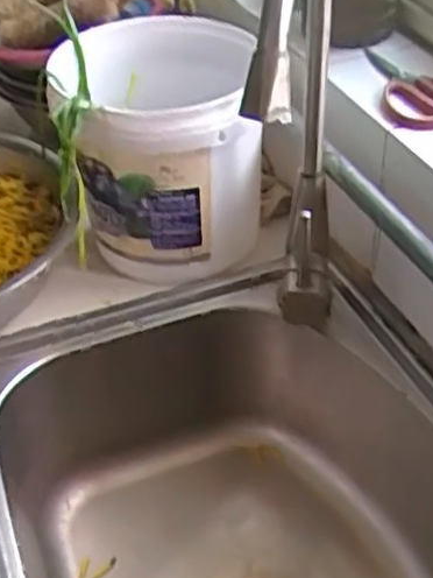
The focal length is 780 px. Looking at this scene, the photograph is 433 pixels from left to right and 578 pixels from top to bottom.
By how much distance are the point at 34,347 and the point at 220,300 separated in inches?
7.28

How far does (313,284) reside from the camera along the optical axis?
2.233 feet

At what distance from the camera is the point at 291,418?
2.689ft

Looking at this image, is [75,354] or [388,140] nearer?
[388,140]

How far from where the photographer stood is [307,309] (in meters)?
0.71

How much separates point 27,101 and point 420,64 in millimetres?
447

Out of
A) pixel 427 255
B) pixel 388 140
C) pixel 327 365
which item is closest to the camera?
pixel 427 255

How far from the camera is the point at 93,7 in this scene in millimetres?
956

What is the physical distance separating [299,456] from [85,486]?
0.23 m

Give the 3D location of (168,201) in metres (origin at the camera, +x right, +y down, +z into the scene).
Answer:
(-0.043, -0.079, 0.725)

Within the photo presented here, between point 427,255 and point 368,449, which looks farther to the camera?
point 368,449

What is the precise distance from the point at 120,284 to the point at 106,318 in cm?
5.8

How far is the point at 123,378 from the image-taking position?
0.80 m

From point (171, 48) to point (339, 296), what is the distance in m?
0.30

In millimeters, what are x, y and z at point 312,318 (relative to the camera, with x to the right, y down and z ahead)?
(89, 28, 714)

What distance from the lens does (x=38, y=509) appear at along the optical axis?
0.78m

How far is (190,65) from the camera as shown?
2.639 ft

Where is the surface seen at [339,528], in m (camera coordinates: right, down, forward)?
(0.127, 0.248, 0.779)

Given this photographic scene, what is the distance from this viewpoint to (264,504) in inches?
32.07

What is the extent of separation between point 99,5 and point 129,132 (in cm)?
32.5

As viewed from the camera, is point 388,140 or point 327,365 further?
point 327,365

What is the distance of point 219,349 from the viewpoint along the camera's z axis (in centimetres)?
80.1

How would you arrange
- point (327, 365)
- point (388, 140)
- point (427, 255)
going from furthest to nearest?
point (327, 365), point (388, 140), point (427, 255)
